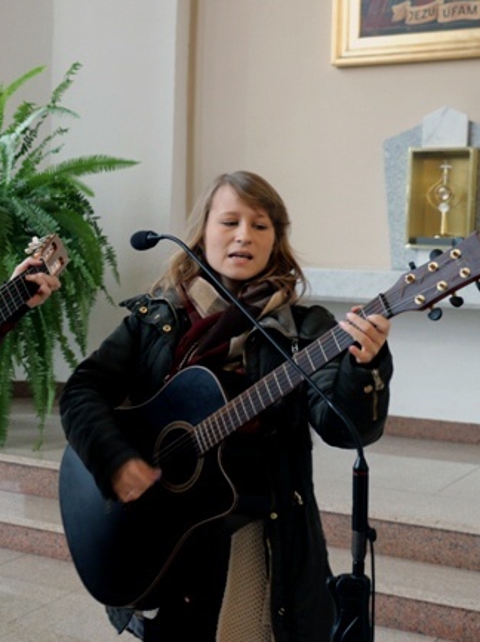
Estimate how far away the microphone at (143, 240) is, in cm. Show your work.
Edges: (129, 239), (161, 239)
Physical size across the line of sight ≈ 5.2 cm
Size in the image = 161 - 129 = 32 px
Focal length ≈ 1110 px
Depth = focal length × physical size / size in the image = 1110 × 5.2 / 32 = 180.4 cm
